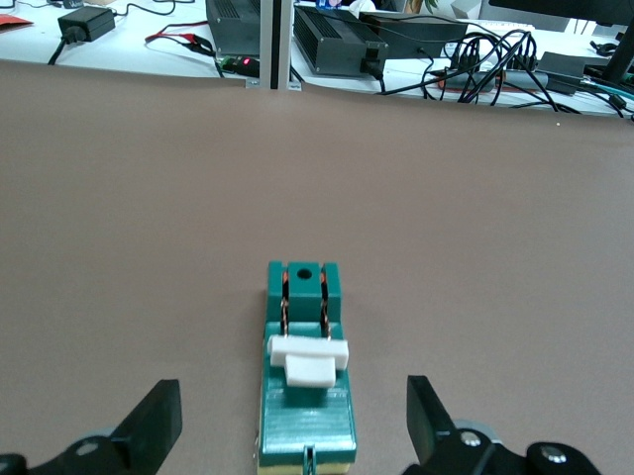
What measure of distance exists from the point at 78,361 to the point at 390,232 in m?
0.238

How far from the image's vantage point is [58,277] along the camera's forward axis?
0.251 m

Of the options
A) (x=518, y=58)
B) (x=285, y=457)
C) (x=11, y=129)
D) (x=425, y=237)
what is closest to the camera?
(x=285, y=457)

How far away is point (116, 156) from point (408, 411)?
35.0cm

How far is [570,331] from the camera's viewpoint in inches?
10.49

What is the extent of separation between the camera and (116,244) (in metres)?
0.279

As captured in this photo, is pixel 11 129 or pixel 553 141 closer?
pixel 11 129

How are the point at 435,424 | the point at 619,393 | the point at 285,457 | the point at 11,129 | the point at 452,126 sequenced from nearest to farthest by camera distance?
the point at 435,424, the point at 285,457, the point at 619,393, the point at 11,129, the point at 452,126

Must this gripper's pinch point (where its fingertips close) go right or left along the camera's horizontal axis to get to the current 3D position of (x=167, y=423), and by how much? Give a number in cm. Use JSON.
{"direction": "left", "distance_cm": 4.4}

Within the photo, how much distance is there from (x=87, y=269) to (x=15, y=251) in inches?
2.13

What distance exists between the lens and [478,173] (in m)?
0.423

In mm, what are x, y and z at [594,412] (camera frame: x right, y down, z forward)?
(160, 100, 222)

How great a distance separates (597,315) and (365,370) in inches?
7.43

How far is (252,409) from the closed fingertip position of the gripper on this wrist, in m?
0.051

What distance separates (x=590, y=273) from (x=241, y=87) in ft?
1.508

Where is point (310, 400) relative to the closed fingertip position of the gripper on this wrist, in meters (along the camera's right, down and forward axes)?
(0.006, 0.011, 0.012)

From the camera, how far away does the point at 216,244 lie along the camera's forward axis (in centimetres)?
29.1

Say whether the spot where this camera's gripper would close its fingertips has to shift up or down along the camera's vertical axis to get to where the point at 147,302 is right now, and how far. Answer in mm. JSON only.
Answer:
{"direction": "up", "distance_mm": 23}

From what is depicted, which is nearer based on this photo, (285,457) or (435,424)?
(435,424)

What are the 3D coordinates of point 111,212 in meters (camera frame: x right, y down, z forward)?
(-0.167, -0.023, 0.305)

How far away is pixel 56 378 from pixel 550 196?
1.476ft

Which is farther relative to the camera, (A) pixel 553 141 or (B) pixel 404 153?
(A) pixel 553 141

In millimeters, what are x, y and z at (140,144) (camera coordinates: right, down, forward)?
(-182, -98, 387)

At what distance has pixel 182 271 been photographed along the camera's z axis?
0.875ft

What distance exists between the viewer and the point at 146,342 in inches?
8.76

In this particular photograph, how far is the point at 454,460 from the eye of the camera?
0.095 meters

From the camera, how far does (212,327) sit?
236mm
